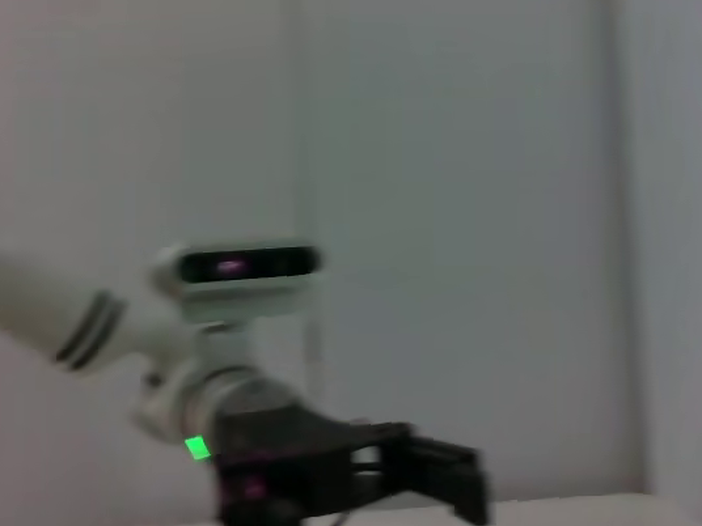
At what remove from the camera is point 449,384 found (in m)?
0.875

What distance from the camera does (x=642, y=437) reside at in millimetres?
900

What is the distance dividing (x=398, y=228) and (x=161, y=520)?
1.292 ft

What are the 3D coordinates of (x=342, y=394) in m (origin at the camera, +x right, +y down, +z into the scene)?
(-0.009, 0.142, 0.859)

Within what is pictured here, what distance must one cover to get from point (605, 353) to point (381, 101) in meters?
0.379

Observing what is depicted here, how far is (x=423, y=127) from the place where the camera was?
2.835 feet

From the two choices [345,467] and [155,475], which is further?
[155,475]

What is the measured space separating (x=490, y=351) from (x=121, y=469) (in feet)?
1.347

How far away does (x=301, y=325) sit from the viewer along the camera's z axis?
0.849 m

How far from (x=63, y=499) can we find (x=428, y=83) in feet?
1.899

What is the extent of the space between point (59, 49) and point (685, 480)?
29.83 inches

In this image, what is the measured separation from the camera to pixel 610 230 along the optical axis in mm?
896

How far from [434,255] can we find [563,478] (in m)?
0.290

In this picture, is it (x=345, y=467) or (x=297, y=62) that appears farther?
(x=297, y=62)

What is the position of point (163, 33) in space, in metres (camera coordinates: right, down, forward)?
(-0.193, -0.237, 0.818)

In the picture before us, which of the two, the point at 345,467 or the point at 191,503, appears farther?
the point at 191,503

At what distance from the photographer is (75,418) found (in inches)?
32.27

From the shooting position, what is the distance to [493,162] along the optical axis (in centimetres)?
87.6

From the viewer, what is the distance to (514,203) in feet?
2.889

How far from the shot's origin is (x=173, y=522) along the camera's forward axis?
0.837m

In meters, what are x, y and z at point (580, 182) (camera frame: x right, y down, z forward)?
(0.258, -0.091, 0.890)
